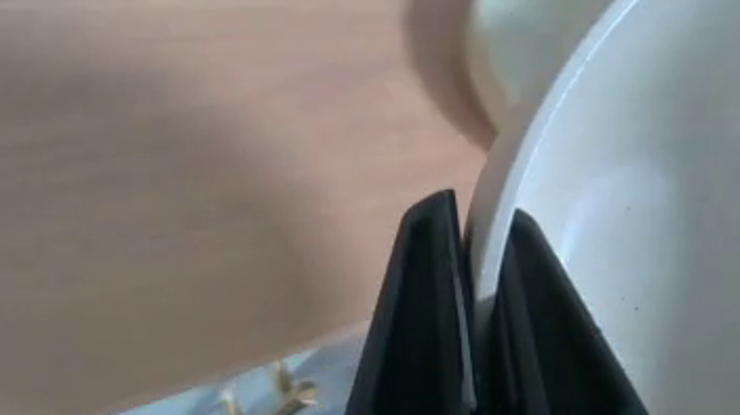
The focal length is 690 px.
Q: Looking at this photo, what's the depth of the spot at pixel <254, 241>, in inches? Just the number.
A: 10.5
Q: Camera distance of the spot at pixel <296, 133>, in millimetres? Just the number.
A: 298
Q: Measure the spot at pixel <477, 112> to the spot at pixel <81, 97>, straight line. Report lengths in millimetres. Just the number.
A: 187
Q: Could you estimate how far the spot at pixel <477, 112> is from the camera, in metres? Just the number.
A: 0.357
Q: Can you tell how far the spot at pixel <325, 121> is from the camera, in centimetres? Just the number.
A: 30.8
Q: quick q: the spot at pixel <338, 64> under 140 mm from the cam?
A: No.
